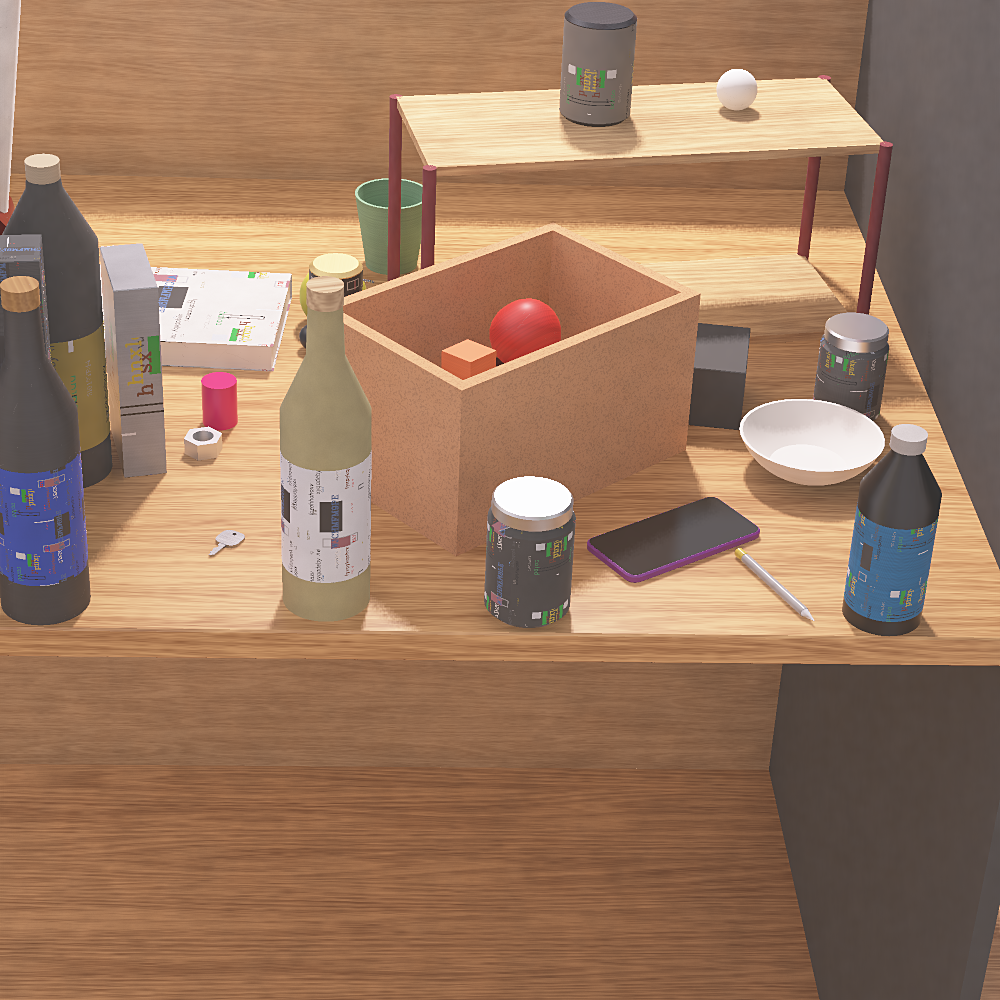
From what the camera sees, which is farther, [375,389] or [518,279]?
[518,279]

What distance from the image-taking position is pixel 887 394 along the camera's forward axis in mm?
2273

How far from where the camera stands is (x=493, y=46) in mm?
2598

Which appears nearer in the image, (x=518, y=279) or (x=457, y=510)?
(x=457, y=510)

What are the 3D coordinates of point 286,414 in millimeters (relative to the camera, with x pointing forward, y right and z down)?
(1805, -174, -70)

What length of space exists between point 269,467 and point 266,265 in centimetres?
43.9

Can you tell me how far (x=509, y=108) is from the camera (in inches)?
90.81

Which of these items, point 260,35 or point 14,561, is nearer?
point 14,561

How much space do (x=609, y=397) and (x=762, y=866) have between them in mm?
1161

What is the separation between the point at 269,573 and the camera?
1.949m

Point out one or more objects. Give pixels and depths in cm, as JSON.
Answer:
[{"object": "ball", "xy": [737, 89], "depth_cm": 229.7}, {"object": "phone", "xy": [672, 539], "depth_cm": 200.6}]

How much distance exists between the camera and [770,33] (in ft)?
8.535

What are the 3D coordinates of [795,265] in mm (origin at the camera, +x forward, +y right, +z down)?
(2503, 334, -265)

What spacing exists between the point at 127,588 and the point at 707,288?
822mm

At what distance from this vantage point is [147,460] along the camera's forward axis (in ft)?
6.800

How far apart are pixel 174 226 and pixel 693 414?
0.709 m

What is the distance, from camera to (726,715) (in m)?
3.131

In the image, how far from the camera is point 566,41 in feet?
7.361
